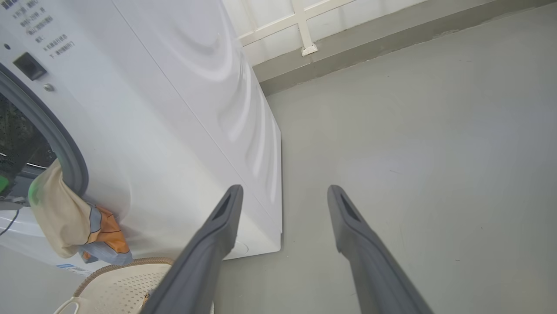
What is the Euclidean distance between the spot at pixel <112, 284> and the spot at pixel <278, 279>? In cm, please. Around 33.7 centimetres.
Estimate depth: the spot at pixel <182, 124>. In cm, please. About 22.4 centimetres from the camera.
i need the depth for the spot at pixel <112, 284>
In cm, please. Estimated at 41.4 centimetres.
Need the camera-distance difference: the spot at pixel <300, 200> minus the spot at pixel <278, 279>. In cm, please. Roughly 10.0 centimetres farther from the camera.
